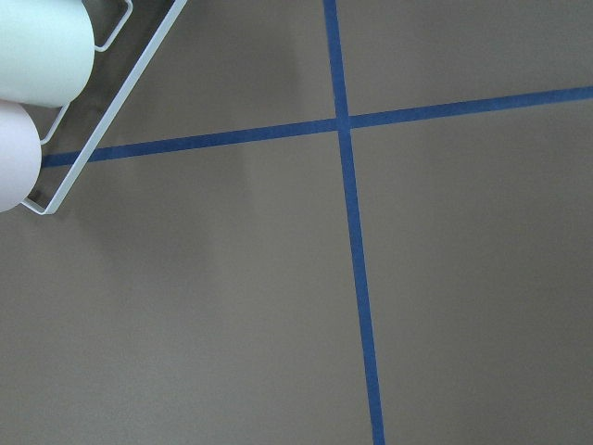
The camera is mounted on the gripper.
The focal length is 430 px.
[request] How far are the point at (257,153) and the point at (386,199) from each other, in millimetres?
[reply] approx. 111 millimetres
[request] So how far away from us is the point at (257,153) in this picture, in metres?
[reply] approx. 0.346 metres
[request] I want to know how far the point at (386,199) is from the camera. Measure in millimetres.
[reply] approx. 347 millimetres
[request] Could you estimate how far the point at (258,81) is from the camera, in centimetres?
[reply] approx. 34.1 centimetres
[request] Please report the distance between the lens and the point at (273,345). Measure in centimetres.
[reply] approx. 35.8 centimetres
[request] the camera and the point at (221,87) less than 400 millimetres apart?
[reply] yep
